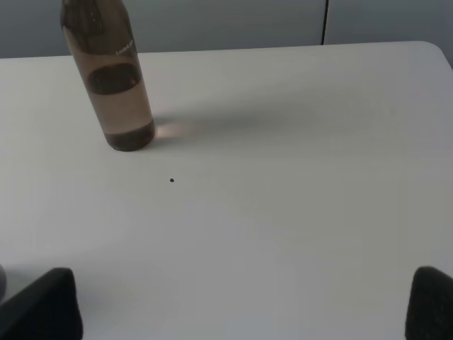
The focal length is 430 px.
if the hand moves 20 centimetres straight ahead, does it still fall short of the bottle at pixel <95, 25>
Yes.
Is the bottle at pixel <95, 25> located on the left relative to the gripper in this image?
Yes.
